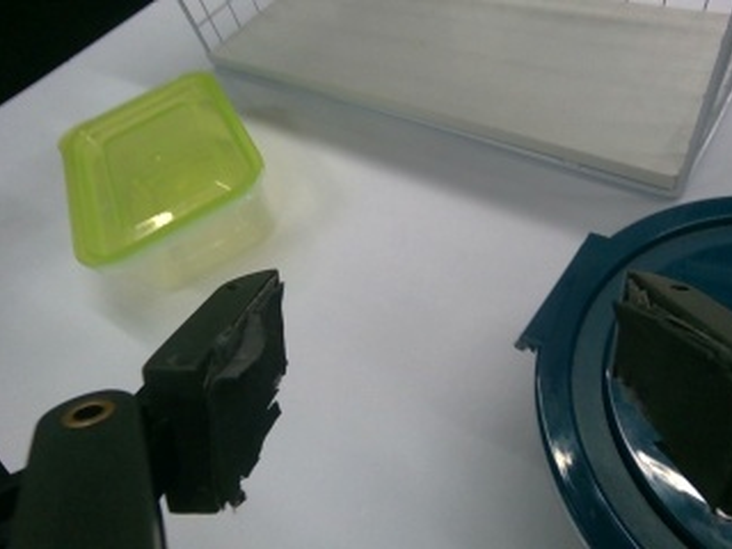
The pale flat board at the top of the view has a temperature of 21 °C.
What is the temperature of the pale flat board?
21 °C
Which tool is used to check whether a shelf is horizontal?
A spirit level
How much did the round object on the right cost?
I can't tell its price from the photo.
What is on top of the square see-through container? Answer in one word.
Lid
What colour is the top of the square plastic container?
Bright yellow-green
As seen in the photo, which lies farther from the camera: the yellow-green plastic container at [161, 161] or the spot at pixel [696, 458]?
the yellow-green plastic container at [161, 161]
